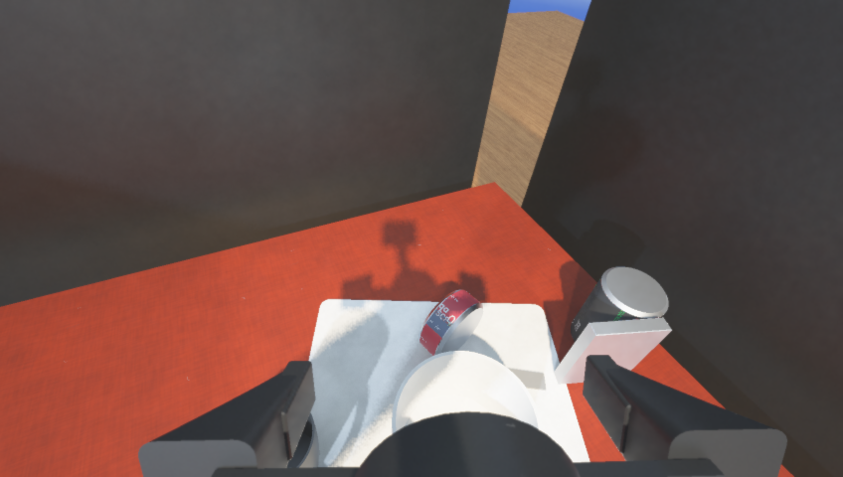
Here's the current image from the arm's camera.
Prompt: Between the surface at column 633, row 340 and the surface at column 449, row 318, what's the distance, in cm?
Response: 19.3

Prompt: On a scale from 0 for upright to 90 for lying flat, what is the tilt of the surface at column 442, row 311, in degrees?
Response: 66

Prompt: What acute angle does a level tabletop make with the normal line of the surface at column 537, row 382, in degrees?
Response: 90

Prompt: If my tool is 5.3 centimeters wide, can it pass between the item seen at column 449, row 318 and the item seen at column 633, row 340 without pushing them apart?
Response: yes

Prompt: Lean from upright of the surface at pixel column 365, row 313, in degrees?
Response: 90

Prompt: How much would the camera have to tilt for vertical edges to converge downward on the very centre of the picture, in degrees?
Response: 46

